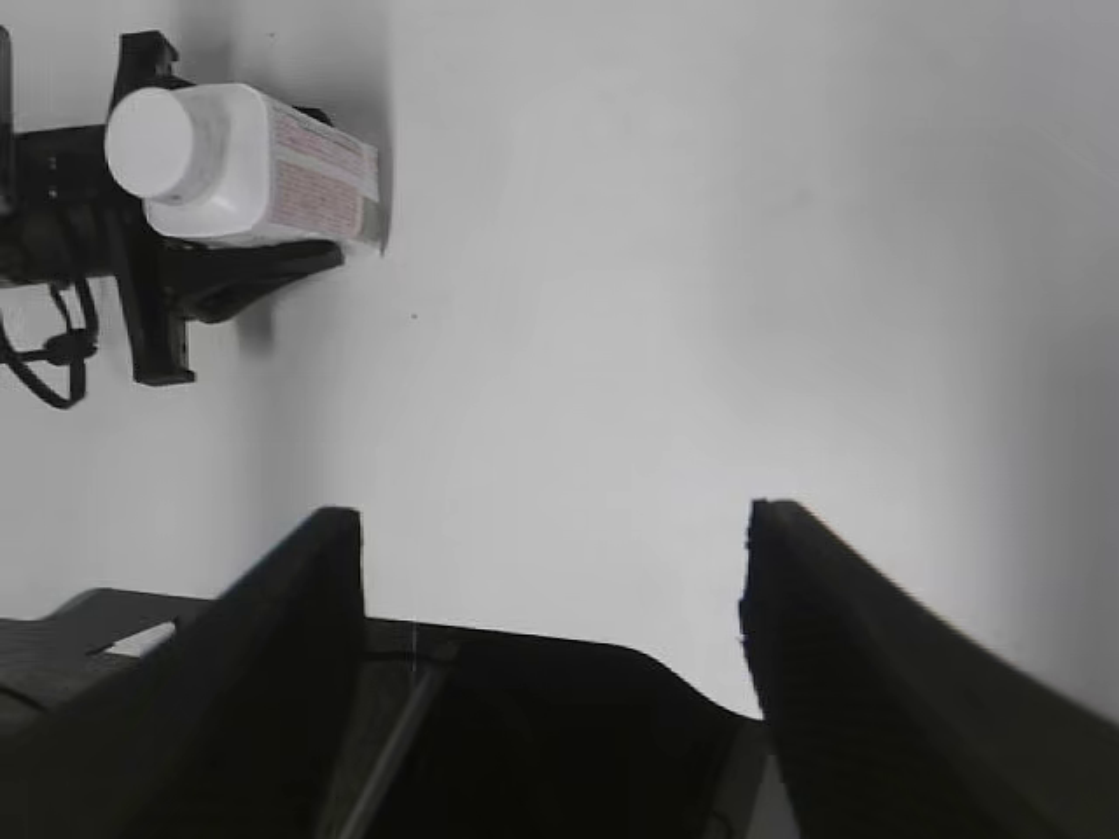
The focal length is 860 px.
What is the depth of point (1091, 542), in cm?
32.4
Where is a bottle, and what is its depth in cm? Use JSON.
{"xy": [264, 166], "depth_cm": 32.1}
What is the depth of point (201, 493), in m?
0.465
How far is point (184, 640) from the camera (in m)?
0.084
